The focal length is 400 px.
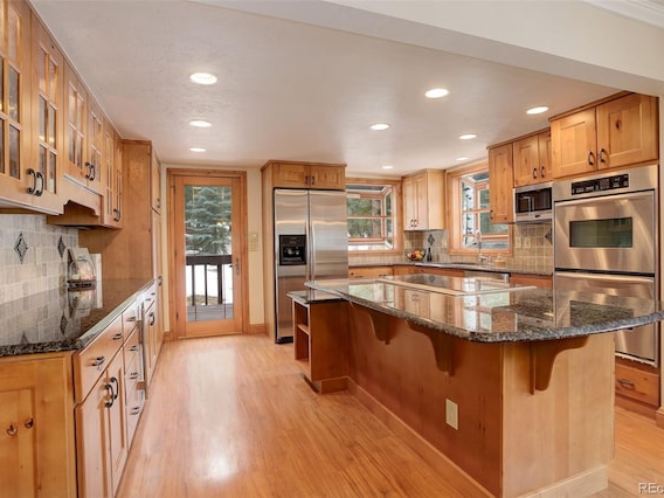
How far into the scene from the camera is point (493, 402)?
1.69 meters

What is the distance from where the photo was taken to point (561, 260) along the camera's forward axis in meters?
3.23

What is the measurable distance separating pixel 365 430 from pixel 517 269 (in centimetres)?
242

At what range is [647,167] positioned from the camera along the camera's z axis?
8.48 ft

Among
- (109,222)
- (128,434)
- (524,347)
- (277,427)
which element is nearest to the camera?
(524,347)

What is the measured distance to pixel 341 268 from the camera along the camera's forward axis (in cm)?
534

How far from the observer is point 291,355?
4354 mm

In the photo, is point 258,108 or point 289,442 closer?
point 289,442

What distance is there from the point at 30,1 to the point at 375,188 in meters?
5.04

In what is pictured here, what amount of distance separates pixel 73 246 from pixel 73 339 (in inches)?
100

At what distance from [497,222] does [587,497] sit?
303cm

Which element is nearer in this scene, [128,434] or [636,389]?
[128,434]

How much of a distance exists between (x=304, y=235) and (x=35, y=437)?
398 cm

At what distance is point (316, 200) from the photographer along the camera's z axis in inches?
204

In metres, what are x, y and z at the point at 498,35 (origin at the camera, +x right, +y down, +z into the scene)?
(0.76, -0.97, 1.78)

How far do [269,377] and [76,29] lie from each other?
2.89 meters

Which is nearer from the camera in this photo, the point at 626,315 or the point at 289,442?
the point at 626,315

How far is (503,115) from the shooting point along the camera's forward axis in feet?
10.8

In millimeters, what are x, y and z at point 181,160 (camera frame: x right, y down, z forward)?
(-1861, -1095, 4958)

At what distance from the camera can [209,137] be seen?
12.7 ft

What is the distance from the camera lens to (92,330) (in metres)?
1.45

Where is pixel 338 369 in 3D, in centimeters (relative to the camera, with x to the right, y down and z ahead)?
(5, 99, 325)

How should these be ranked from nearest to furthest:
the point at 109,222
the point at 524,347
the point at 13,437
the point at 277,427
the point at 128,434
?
the point at 13,437 → the point at 524,347 → the point at 128,434 → the point at 277,427 → the point at 109,222
